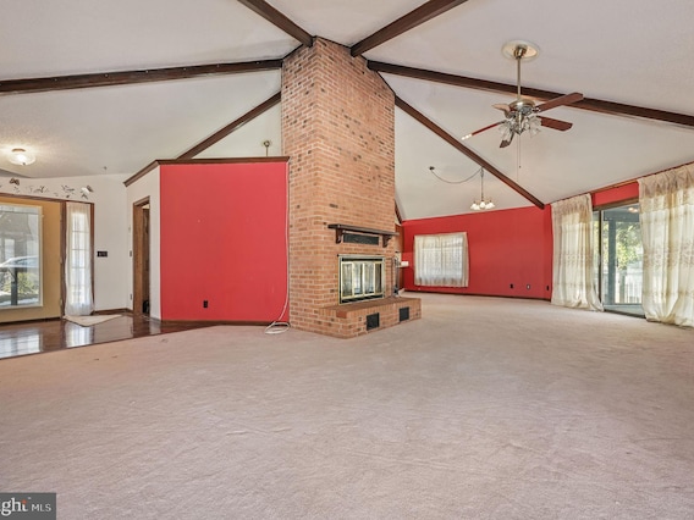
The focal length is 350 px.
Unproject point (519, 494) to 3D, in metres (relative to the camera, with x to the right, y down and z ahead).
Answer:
(0.65, 0.88, 1.29)

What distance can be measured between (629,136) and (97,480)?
6.32m

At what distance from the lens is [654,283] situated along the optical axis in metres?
5.11

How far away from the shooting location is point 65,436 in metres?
1.81

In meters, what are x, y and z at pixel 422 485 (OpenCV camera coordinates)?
(0.30, 0.88, 1.37)

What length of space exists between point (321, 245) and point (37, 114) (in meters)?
3.59

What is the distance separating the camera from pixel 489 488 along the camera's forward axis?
1.33 meters

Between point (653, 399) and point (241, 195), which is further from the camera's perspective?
point (241, 195)

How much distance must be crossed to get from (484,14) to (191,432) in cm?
394

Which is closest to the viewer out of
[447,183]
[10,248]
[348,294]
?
[348,294]

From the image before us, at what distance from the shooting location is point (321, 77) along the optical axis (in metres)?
4.41

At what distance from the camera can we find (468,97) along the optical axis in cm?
480

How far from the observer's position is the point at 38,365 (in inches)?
121

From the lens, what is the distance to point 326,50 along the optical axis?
4.47 m

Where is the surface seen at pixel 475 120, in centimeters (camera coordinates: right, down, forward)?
(204, -220, 545)

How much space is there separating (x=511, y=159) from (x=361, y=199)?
3474 millimetres

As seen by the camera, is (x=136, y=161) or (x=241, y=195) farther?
(x=136, y=161)

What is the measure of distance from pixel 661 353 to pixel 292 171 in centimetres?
455

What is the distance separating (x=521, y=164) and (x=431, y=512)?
265 inches

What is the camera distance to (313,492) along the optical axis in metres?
1.34

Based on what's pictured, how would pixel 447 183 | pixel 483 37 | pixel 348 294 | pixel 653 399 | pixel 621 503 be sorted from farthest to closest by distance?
pixel 447 183 > pixel 348 294 > pixel 483 37 > pixel 653 399 > pixel 621 503

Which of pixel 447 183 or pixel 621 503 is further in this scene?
pixel 447 183

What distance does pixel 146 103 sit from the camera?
4.57 m
